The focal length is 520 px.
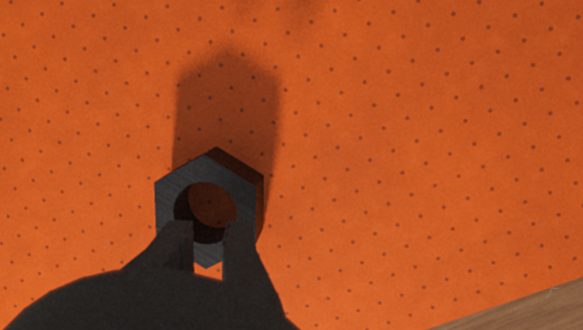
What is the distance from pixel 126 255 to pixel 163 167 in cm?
4.3

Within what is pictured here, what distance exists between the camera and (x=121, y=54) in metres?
0.206

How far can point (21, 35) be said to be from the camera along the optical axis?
0.208 m

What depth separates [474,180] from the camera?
0.666ft

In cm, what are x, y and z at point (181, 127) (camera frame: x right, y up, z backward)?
(-4.4, 1.5, -20.9)

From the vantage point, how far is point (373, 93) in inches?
7.87

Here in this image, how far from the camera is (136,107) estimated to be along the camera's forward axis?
209 mm

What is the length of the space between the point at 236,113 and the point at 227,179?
0.030m

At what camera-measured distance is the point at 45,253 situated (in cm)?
22.5

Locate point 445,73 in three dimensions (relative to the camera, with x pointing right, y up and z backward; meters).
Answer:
(0.057, 0.034, -0.196)

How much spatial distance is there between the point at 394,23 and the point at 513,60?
0.147 feet

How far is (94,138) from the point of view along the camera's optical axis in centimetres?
21.3

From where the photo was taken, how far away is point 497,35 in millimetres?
192

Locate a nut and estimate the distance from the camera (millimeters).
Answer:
(223, 175), 190 millimeters
